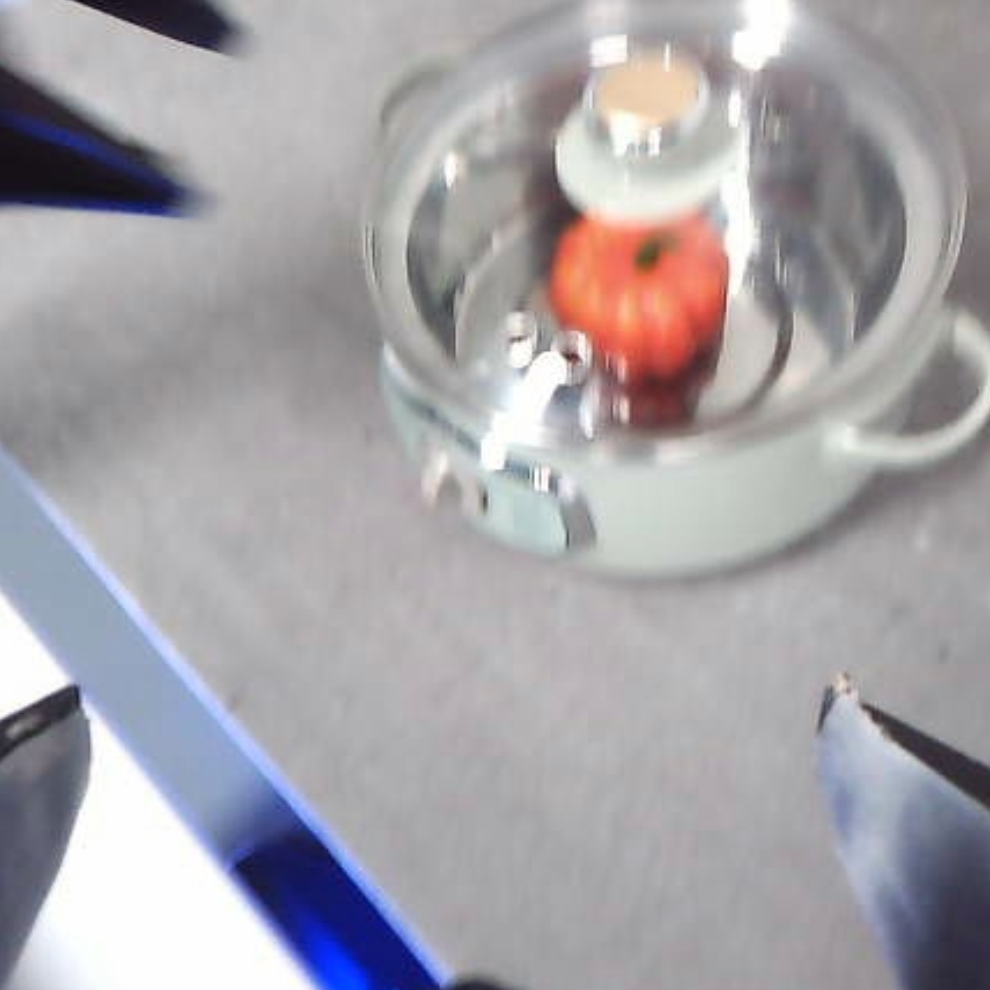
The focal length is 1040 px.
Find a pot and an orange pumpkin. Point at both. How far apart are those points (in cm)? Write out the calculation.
Pot: at (697, 491), depth ≈ 40.1 cm
Orange pumpkin: at (639, 290), depth ≈ 44.2 cm
Gap in the image plane ≈ 8.8 cm
Depth gap = 44.2 − 40.1 = 4.1 cm
Distance = √(gap in the image plane² + depth gap²) = √(8.8² + 4.1²) = 9.7 cm
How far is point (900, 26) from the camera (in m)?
0.62
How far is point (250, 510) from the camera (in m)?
0.56
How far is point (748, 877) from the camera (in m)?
0.44
